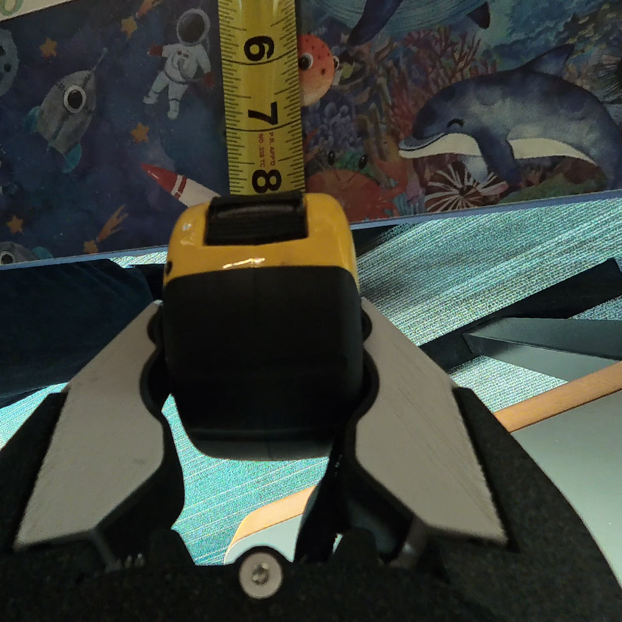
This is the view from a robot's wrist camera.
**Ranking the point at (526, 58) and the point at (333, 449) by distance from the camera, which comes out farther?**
The point at (526, 58)

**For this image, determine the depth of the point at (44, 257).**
16.1 cm

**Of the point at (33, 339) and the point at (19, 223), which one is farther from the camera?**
The point at (33, 339)

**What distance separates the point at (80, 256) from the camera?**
16.2 cm

